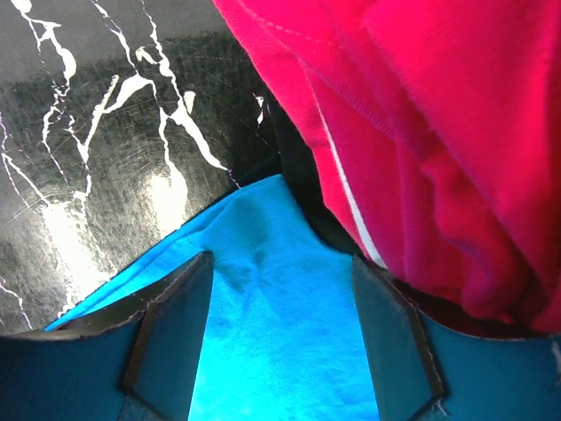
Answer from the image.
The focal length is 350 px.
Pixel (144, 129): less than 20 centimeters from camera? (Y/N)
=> Y.
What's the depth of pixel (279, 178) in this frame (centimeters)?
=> Approximately 14.0 centimeters.
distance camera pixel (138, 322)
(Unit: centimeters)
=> Approximately 7.8 centimeters.
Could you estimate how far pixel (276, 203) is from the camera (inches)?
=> Approximately 5.5 inches.
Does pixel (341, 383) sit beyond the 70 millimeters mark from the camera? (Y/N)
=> Y.
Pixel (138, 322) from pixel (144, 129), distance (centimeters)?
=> Approximately 8.3 centimeters.
